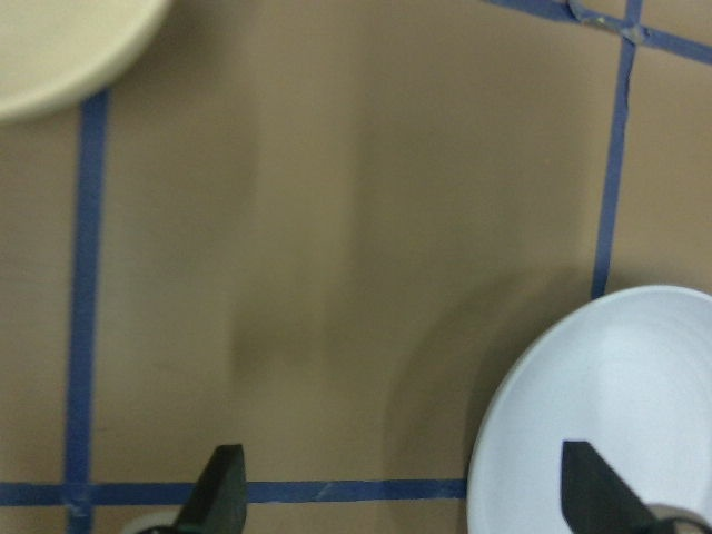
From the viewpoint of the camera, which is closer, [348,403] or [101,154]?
[101,154]

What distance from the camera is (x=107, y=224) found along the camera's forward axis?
8.09 inches

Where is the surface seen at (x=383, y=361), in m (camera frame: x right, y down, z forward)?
(0.011, 0.043, 0.241)

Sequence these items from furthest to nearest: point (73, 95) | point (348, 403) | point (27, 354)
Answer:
point (348, 403) > point (27, 354) > point (73, 95)

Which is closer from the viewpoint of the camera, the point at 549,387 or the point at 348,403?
the point at 348,403

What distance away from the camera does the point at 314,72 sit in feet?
0.73

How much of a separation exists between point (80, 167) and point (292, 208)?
0.275 ft

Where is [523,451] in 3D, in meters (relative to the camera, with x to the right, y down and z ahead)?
(0.084, 0.093, 0.263)

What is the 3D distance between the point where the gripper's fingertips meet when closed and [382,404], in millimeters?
83

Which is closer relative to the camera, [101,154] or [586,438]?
[101,154]

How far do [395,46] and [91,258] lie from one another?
0.16 meters

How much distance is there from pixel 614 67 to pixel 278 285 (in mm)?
203

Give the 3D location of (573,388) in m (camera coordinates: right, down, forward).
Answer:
(0.112, 0.063, 0.270)

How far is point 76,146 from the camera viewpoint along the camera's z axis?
20.0 cm

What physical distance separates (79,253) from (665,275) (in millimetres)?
290

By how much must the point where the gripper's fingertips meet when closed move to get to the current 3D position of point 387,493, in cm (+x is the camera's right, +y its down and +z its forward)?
(0.1, 5.0, 8.6)

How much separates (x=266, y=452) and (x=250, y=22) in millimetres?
185

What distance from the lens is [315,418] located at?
235 millimetres

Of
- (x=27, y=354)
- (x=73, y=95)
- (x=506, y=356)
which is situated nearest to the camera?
(x=73, y=95)

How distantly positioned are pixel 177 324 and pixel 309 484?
0.310 feet

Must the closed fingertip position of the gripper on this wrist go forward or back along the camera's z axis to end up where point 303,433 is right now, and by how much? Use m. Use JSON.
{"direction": "forward", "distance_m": 0.073}

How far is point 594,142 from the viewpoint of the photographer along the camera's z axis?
26.4 cm

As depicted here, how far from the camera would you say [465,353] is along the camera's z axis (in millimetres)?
253

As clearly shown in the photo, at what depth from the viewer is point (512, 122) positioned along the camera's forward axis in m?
0.25

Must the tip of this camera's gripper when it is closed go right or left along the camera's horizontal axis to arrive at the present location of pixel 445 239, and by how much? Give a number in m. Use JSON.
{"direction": "right", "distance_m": 0.029}

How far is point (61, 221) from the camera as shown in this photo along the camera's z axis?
201mm

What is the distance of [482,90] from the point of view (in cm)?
24.5
